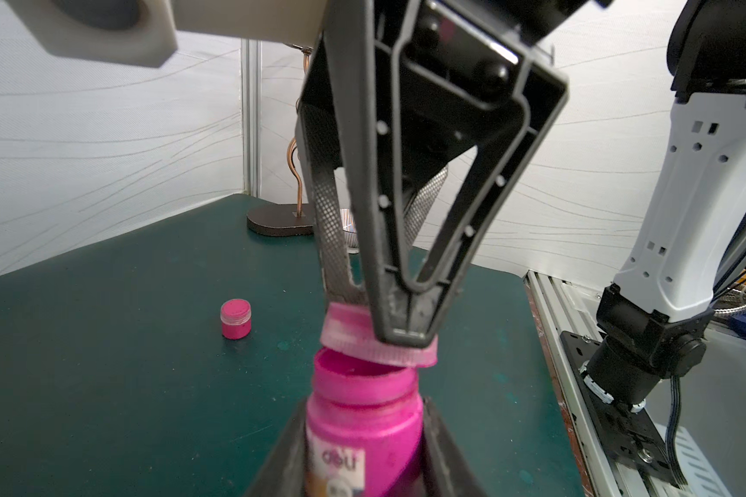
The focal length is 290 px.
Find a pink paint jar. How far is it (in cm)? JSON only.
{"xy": [363, 429], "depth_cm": 6.9}
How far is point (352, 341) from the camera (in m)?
0.077
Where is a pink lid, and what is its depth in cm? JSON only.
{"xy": [349, 337], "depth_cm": 7.8}
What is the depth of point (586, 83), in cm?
51.8
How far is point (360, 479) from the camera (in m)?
0.067
